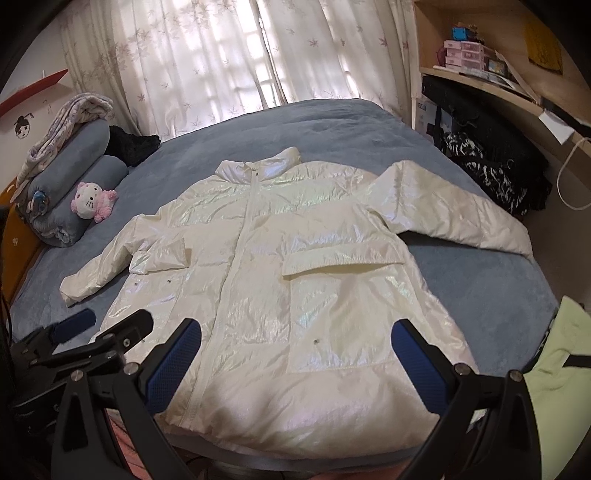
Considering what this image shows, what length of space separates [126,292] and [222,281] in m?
0.229

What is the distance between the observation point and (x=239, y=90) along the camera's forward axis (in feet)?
3.726

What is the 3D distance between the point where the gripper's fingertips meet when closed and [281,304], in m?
0.163

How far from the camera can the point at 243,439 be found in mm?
150

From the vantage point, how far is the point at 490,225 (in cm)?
32.5

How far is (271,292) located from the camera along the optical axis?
306 millimetres

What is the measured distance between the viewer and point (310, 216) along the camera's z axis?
0.418 m

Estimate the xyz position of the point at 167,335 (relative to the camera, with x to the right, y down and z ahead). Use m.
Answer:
(-0.186, 0.117, 0.275)

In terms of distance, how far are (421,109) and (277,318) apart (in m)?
1.419

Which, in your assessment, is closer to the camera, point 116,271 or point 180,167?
point 116,271

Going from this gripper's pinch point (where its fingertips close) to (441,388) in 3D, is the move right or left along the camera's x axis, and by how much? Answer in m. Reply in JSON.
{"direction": "right", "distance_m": 0.051}

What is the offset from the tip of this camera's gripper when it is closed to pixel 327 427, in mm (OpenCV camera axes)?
(25, 112, 24)

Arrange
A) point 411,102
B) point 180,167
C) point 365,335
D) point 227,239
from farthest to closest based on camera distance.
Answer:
point 411,102 > point 180,167 > point 227,239 > point 365,335

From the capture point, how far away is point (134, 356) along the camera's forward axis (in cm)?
24.4

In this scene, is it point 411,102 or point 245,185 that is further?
point 411,102

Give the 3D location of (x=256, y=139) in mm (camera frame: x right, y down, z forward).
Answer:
(-160, -455, 813)

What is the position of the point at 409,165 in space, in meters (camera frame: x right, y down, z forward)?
(0.235, -0.184, 0.406)

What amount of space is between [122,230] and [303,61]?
1285 millimetres

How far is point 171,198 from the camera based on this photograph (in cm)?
64.4

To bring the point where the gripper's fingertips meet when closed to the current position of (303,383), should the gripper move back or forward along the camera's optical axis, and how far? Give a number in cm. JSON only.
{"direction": "forward", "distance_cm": 6.7}

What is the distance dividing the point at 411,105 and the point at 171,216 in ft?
4.641

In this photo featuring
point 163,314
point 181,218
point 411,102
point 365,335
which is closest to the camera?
point 365,335

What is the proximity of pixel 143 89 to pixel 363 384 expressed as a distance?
1831mm

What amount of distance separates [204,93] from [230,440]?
1.633m

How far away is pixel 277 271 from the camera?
33.2 centimetres

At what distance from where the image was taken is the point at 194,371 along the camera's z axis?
0.221 meters

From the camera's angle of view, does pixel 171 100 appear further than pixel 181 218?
Yes
